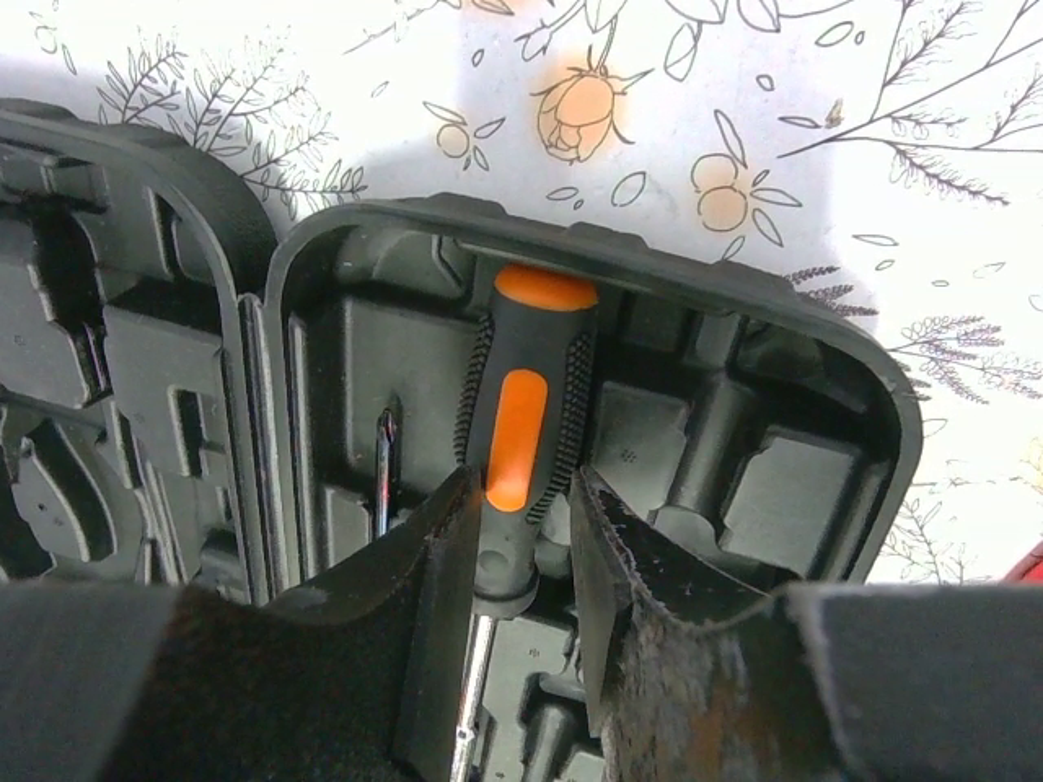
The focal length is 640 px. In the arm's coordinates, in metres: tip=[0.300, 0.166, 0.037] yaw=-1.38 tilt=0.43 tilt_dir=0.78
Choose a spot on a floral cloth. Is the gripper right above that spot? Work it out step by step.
Floral cloth: at (844, 147)
Spot straight below the gripper: (524, 477)
Offset right in the picture ≈ 0.060 m
Offset up in the picture ≈ 0.070 m
Picture right, in the arm's axes = (cos(yaw), sin(yaw)) = (cos(-1.38), sin(-1.38)) = (0.190, -0.982)
Picture up, in the arm's axes = (-sin(yaw), cos(yaw)) = (0.982, 0.190)
Move = offset right · picture right + offset up · picture up = 0.060 · (0.190, -0.982) + 0.070 · (0.982, 0.190) = (0.080, -0.046) m
Target = tip + move = (0.300, 0.166) + (0.080, -0.046) = (0.380, 0.120) m
Length of the move = √(0.080² + (-0.046)²) = 0.092 m
Lined up (within 0.02 m)? 0.092 ≥ 0.02, so no
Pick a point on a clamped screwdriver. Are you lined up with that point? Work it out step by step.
Clamped screwdriver: at (527, 386)
Spot straight below the gripper: (524, 477)
Offset right in the picture ≈ 0.002 m
Offset up in the picture ≈ 0.024 m
Picture right, in the arm's axes = (cos(yaw), sin(yaw)) = (cos(-1.38), sin(-1.38)) = (0.190, -0.982)
Picture up, in the arm's axes = (-sin(yaw), cos(yaw)) = (0.982, 0.190)
Move = offset right · picture right + offset up · picture up = 0.002 · (0.190, -0.982) + 0.024 · (0.982, 0.190) = (0.024, 0.003) m
Target = tip + move = (0.300, 0.166) + (0.024, 0.003) = (0.324, 0.169) m
Length of the move = √(0.024² + 0.003²) = 0.024 m
Lined up (within 0.02 m)? 0.024 ≥ 0.02, so no
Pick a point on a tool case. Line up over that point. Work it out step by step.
Tool case: at (201, 370)
Spot straight below the gripper: (524, 477)
Offset right in the picture ≈ -0.089 m
Offset up in the picture ≈ 0.014 m
Picture right, in the arm's axes = (cos(yaw), sin(yaw)) = (cos(-1.38), sin(-1.38)) = (0.190, -0.982)
Picture up, in the arm's axes = (-sin(yaw), cos(yaw)) = (0.982, 0.190)
Move = offset right · picture right + offset up · picture up = -0.089 · (0.190, -0.982) + 0.014 · (0.982, 0.190) = (-0.003, 0.090) m
Target = tip + move = (0.300, 0.166) + (-0.003, 0.090) = (0.297, 0.256) m
Length of the move = √((-0.003)² + 0.090²) = 0.090 m
Lined up before the move (within 0.02 m)? 0.090 ≥ 0.02, so no
